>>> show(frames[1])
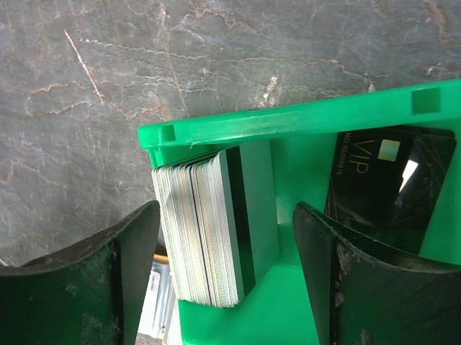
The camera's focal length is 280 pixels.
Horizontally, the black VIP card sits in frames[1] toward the right.
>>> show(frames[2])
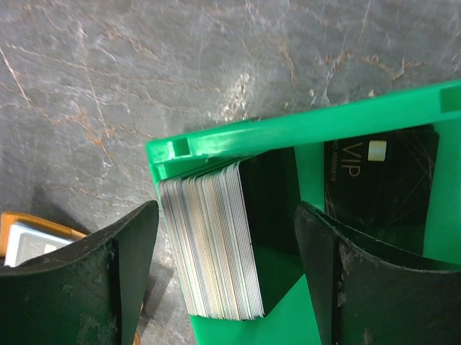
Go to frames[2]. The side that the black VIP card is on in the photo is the right.
